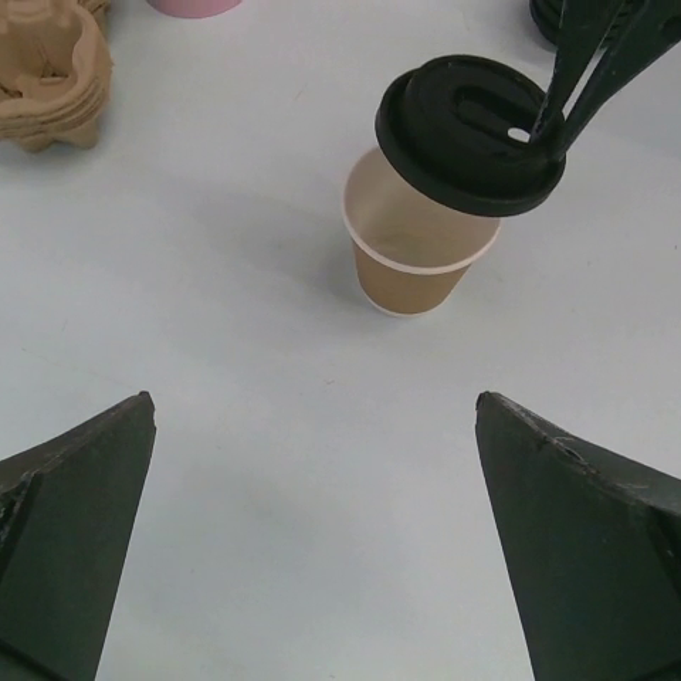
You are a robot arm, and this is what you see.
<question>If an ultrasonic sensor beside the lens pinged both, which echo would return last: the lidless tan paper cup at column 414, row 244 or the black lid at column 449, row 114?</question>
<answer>The lidless tan paper cup.</answer>
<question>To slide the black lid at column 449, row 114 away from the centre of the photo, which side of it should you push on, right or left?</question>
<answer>Left.</answer>
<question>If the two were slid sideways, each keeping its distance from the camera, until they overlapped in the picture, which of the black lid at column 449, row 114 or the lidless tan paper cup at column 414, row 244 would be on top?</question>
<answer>The black lid.</answer>
